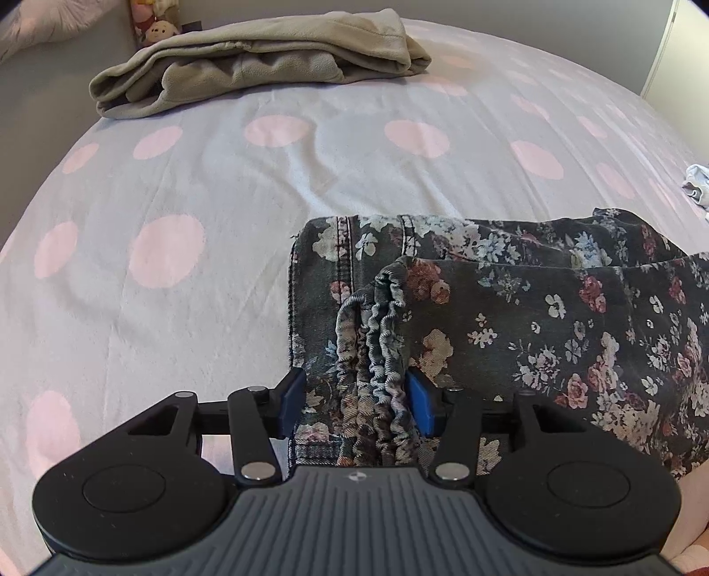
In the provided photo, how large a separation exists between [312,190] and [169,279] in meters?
0.137

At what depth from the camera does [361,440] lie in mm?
135

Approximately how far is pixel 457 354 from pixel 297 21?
0.471 metres

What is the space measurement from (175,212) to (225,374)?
160 mm

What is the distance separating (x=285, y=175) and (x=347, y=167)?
0.057 metres

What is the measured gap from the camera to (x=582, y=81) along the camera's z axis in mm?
627

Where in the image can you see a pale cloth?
(695, 181)

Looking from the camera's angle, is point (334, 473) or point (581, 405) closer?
point (334, 473)

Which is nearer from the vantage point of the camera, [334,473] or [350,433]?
[334,473]

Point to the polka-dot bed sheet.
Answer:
[177,185]

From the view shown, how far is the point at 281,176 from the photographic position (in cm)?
27.8

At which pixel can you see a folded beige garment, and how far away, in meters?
(248,66), 0.342 meters

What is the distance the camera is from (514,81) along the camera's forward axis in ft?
1.591

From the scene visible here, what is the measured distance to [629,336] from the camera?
0.160 m

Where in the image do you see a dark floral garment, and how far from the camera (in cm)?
(532, 319), 15.9 cm

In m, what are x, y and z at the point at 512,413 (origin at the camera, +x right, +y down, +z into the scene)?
(0.046, 0.035, 0.084)

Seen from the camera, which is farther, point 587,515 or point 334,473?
point 334,473

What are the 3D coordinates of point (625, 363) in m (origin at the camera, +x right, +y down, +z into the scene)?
(0.173, 0.044, 0.155)

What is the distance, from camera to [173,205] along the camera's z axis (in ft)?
0.841

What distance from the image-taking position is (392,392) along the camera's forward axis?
0.130 m

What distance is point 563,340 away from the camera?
157 millimetres
